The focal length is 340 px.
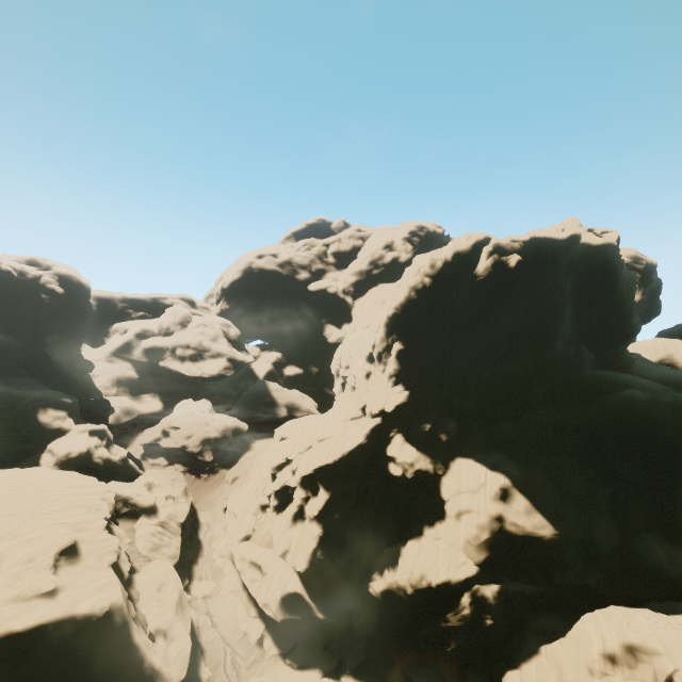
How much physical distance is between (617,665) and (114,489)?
161 ft

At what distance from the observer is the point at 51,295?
62219 mm

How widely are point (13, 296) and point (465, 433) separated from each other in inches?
2977

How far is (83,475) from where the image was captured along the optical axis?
40.1 meters

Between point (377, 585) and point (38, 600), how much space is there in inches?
1031

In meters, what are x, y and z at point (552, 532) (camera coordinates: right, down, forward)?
(18.49, 16.72, 29.81)

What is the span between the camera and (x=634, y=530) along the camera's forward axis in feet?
105

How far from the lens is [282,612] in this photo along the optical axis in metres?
33.4

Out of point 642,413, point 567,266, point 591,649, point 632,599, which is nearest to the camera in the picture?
point 591,649

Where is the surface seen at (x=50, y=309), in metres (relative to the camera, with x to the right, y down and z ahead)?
(-51.63, -5.59, 60.62)

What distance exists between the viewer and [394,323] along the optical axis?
4088 cm

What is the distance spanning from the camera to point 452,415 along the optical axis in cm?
4000

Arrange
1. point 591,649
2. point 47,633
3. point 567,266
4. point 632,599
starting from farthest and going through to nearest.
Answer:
point 567,266
point 632,599
point 47,633
point 591,649

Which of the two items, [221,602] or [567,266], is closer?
[221,602]

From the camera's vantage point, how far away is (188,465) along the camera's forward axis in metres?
60.3

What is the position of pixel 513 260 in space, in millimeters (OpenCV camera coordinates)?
(18185, -8501, 36031)

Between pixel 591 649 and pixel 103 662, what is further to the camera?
pixel 103 662

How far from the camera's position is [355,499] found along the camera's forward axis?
35.8 metres

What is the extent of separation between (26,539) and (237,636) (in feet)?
69.0

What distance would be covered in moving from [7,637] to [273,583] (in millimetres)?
20327

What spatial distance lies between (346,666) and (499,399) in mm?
30992

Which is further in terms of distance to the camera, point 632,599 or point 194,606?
point 194,606

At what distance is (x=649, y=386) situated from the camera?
39.0 metres
